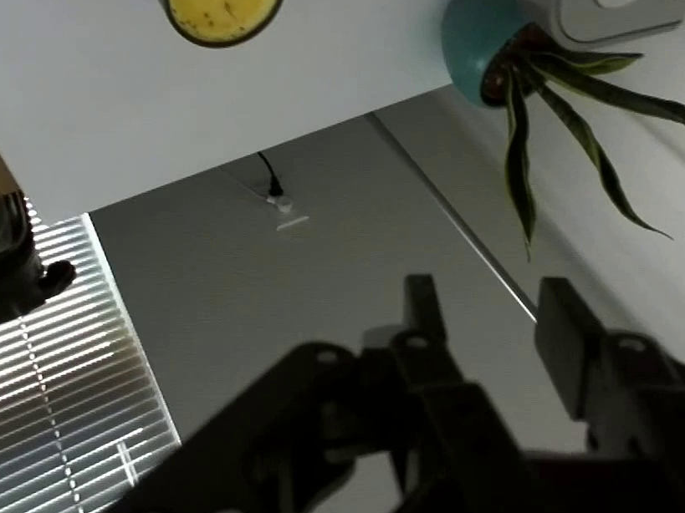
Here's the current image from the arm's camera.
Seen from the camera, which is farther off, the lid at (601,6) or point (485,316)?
Point (485,316).

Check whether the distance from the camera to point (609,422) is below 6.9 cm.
No.

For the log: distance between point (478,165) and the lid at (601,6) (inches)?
37.6 in.

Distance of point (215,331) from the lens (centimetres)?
109.2 cm.

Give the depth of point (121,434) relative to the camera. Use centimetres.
105.3 cm.

